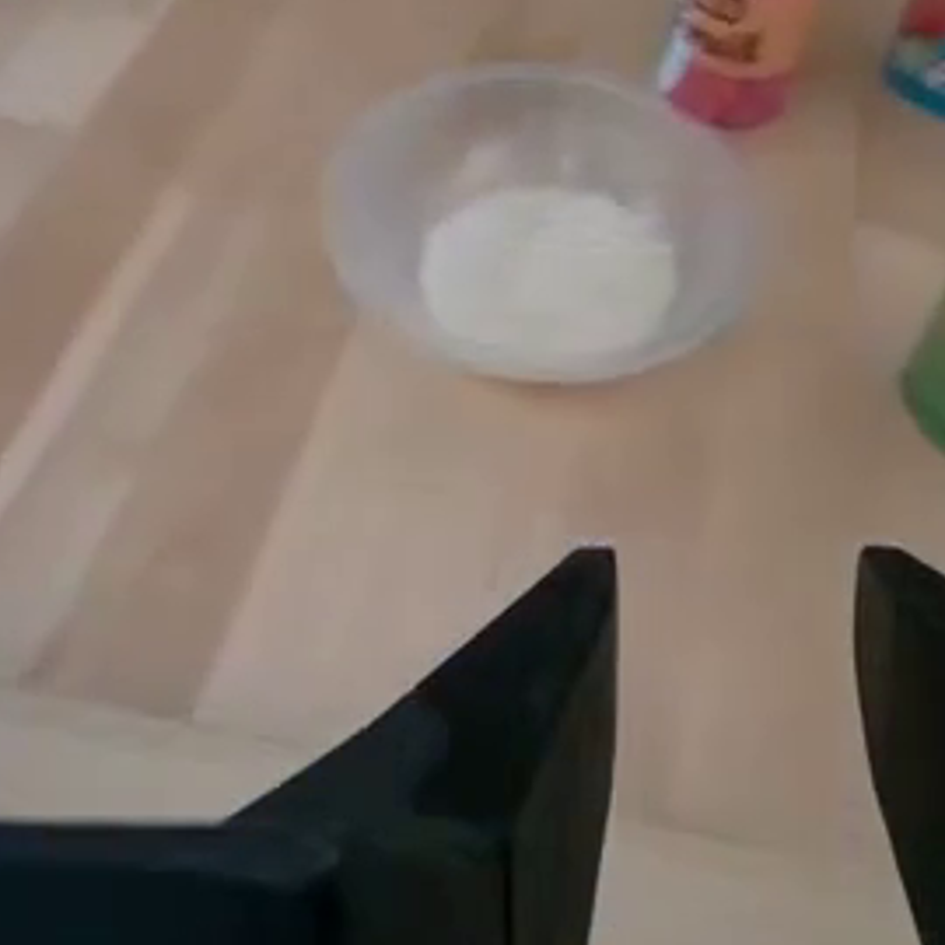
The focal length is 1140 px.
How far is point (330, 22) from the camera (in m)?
0.540
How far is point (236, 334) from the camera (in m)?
0.419
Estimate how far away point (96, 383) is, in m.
0.398
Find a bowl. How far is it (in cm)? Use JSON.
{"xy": [540, 215], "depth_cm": 45.7}
